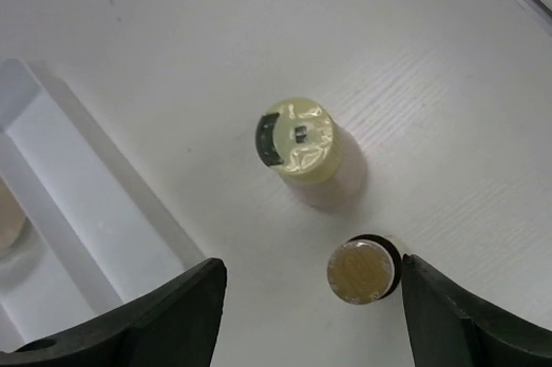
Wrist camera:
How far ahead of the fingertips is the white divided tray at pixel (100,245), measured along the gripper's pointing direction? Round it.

Around 14 centimeters forward.

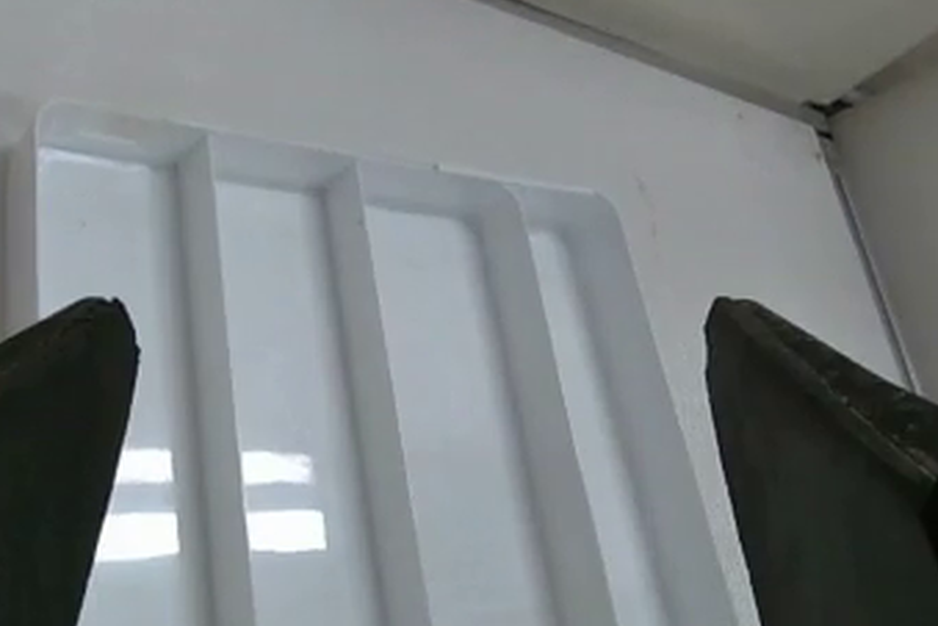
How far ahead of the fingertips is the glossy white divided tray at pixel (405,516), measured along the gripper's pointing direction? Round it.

Around 11 centimeters forward.

